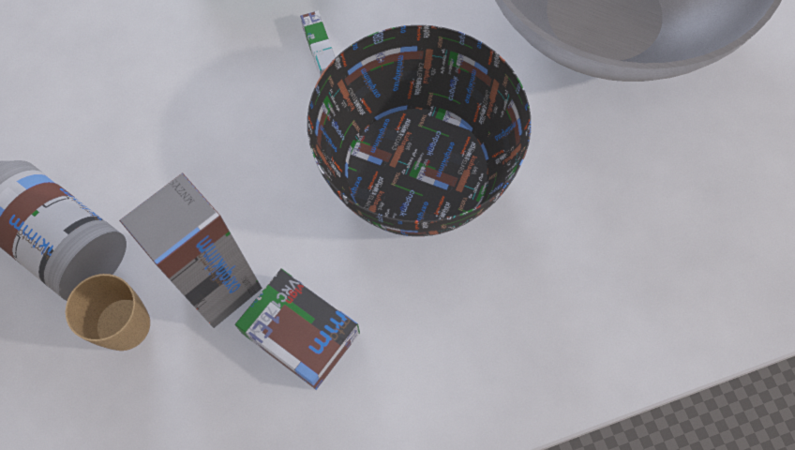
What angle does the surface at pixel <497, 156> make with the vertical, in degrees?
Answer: Roughly 21 deg
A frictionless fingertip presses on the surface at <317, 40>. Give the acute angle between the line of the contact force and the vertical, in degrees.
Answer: Roughly 0 deg
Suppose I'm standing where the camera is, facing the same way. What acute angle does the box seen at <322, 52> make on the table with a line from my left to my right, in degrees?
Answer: Roughly 71 deg
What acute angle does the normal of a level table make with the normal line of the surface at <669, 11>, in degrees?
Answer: Roughly 42 deg
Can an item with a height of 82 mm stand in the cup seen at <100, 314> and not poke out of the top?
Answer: No
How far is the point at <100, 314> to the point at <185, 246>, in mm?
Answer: Roughly 171 mm
